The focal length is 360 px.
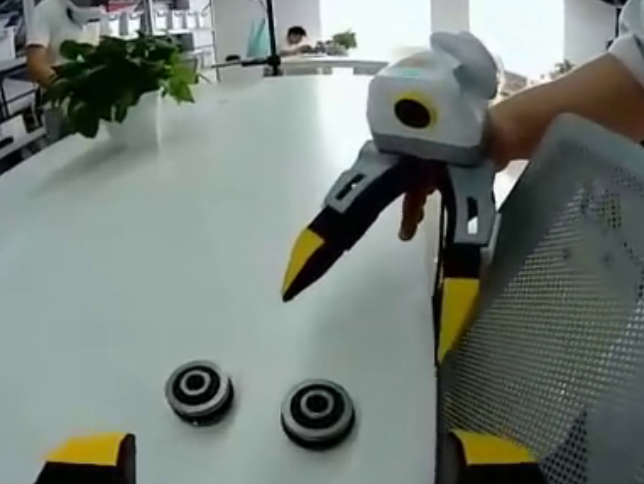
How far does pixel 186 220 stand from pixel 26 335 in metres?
0.235

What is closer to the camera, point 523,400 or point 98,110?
point 523,400

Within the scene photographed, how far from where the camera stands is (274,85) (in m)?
1.391

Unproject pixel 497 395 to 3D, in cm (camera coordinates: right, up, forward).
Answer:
(11.4, -9.5, 19.5)

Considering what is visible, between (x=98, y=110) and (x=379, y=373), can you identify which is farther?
(x=98, y=110)

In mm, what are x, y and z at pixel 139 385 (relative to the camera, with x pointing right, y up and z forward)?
(-131, -100, 217)

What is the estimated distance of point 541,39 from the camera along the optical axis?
379.4cm

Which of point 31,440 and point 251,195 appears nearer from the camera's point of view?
point 31,440

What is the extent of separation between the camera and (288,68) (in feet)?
9.617

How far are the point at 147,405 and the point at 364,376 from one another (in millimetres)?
151

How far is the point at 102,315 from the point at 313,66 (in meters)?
3.102

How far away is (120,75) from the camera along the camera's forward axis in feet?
1.997

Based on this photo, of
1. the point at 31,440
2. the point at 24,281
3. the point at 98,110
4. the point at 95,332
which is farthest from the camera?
the point at 98,110

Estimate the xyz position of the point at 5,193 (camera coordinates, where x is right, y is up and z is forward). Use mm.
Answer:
(-778, 145, 626)

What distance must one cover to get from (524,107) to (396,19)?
520.7 cm

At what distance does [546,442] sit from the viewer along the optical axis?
143 mm

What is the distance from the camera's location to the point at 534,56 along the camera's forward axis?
12.931ft

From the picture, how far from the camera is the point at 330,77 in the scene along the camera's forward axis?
1599 mm

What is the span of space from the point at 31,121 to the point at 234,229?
2.880 m

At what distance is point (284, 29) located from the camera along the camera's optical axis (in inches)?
182.38

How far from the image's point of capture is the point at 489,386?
20.4cm

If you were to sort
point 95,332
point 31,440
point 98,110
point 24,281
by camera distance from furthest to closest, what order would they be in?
1. point 98,110
2. point 24,281
3. point 95,332
4. point 31,440

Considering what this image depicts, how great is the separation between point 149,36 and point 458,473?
92.2 cm
